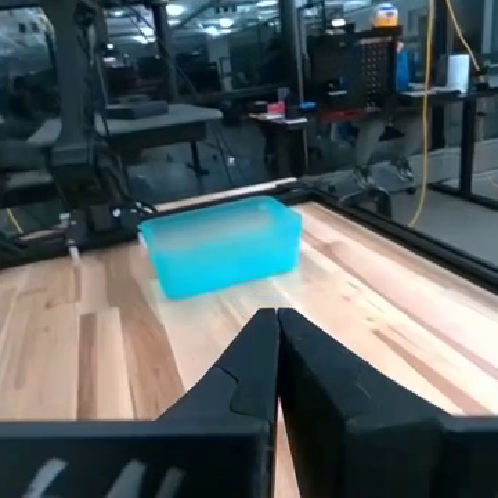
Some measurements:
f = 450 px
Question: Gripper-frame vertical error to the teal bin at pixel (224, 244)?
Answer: down 116 millimetres

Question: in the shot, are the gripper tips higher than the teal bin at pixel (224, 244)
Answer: no

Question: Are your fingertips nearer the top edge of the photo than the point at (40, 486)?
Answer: yes

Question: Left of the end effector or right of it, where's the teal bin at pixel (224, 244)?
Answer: left

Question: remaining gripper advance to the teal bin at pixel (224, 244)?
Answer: 379 millimetres

